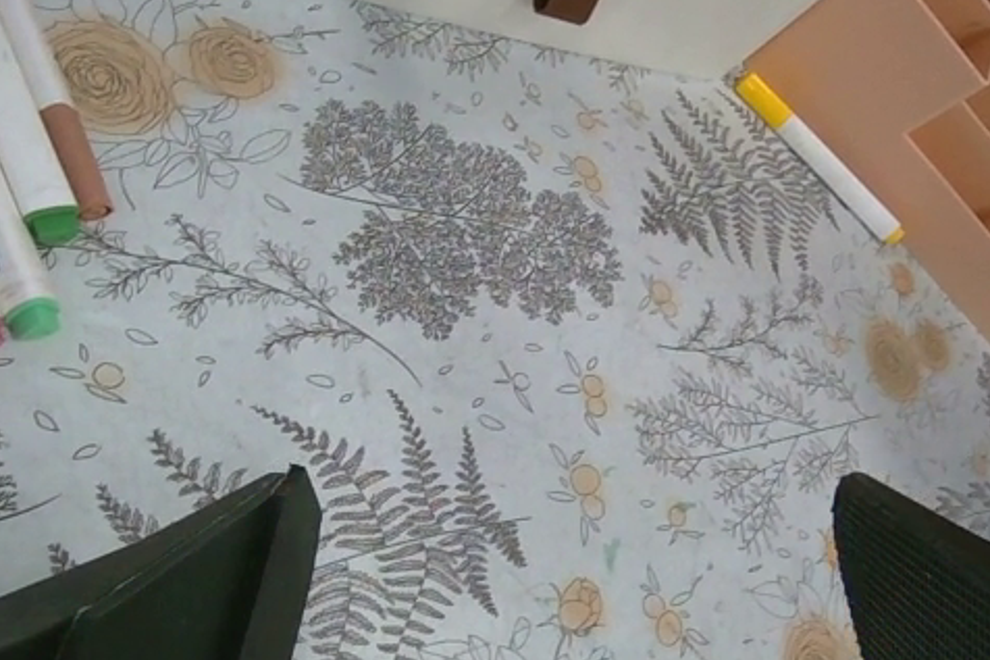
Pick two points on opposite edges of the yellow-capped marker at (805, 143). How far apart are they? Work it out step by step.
Actual size ≈ 12.3 cm
Endpoints: (742, 78), (898, 240)
Size in pixels = sqrt((898 - 742)^2 + (240 - 78)^2) = 225 px
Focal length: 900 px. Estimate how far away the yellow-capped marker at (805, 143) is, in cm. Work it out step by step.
Distance from the camera = focal length * actual size / size in pixels = 900 * 12.3 / 225 = 49.2 cm
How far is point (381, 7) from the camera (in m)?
0.33
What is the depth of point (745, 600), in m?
0.35
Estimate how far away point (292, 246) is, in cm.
28.2
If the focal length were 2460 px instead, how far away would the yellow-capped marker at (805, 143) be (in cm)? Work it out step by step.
Distance from the camera = focal length * actual size / size in pixels = 2460 * 12.3 / 225 = 134.5 cm
